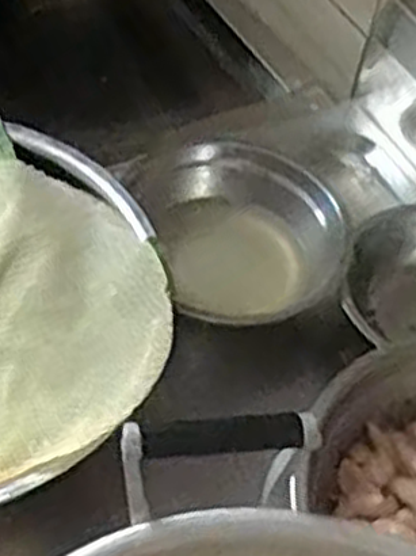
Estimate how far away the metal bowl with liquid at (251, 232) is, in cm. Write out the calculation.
Opposite edges: (155, 232), (352, 232)
Actual size ≈ 16.0 cm
Apparent size = 352 - 155 = 197 px
Focal length ≈ 950 px
Distance = focal length * actual size / apparent size = 950 * 16.0 / 197 = 77.2 cm
